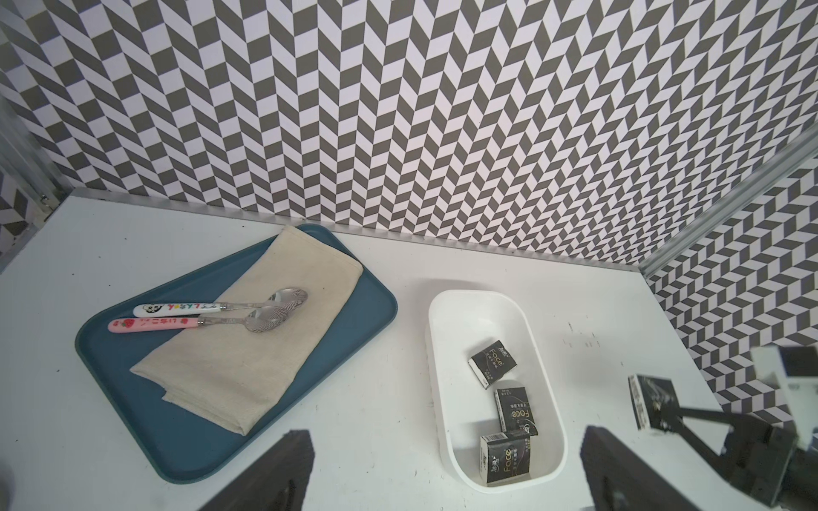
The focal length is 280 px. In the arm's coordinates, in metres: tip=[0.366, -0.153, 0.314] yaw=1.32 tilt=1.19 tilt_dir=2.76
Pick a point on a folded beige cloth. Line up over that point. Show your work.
Folded beige cloth: pixel (265, 353)
Going straight down, the gripper lands at: (337, 492)
Gap right in the picture ≈ -0.115 m
Gap up in the picture ≈ 0.132 m
Picture right, in the arm's axes = (cos(yaw), sin(yaw)) = (cos(1.32), sin(1.32)) = (0.248, 0.969)
Picture up, in the arm's axes = (-sin(yaw), cos(yaw)) = (-0.969, 0.248)
Move = gap right × picture right + gap up × picture up = -0.115 × (0.248, 0.969) + 0.132 × (-0.969, 0.248) = (-0.156, -0.079) m
New position = tip + move = (0.366, -0.153) + (-0.156, -0.079) = (0.210, -0.232) m
Distance to move = √((-0.156)² + (-0.079)²) = 0.175 m
Lined up before moving (within 0.02 m)? 0.175 ≥ 0.02, so no
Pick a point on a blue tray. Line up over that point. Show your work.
Blue tray: pixel (133, 397)
Going straight down, the gripper lands at: (337, 492)
Gap right in the picture ≈ -0.233 m
Gap up in the picture ≈ 0.075 m
Picture right, in the arm's axes = (cos(yaw), sin(yaw)) = (cos(1.32), sin(1.32)) = (0.248, 0.969)
Picture up, in the arm's axes = (-sin(yaw), cos(yaw)) = (-0.969, 0.248)
Move = gap right × picture right + gap up × picture up = -0.233 × (0.248, 0.969) + 0.075 × (-0.969, 0.248) = (-0.130, -0.207) m
New position = tip + move = (0.366, -0.153) + (-0.130, -0.207) = (0.236, -0.360) m
Distance to move = √((-0.130)² + (-0.207)²) = 0.244 m
Lined up before moving (within 0.02 m)? 0.244 ≥ 0.02, so no
